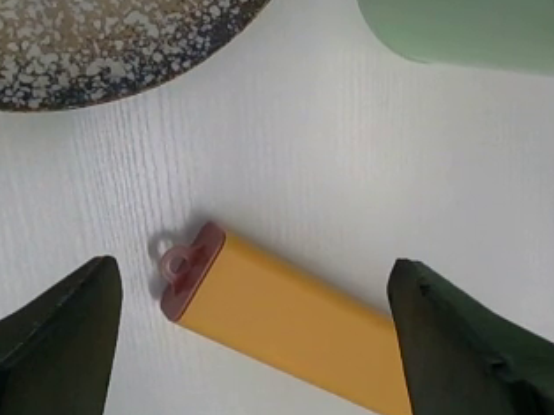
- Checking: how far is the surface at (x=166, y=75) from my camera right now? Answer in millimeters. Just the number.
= 304
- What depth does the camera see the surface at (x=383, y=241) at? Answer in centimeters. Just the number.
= 39.7
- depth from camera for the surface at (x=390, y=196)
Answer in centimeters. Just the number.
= 39.2
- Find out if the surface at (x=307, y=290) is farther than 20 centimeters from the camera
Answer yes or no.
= Yes
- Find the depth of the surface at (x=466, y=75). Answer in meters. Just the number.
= 0.390
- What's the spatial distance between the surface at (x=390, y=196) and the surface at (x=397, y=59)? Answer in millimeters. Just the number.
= 77
